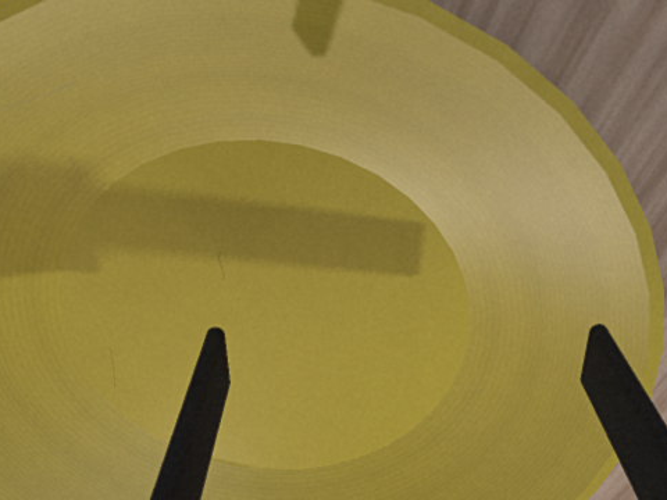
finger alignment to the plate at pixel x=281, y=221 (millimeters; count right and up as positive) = [-27, 11]
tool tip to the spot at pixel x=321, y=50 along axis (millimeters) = 22
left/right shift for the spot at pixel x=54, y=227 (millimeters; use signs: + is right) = -79
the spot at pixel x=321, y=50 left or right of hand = left
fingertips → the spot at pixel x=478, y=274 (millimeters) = 40
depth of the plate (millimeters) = 153
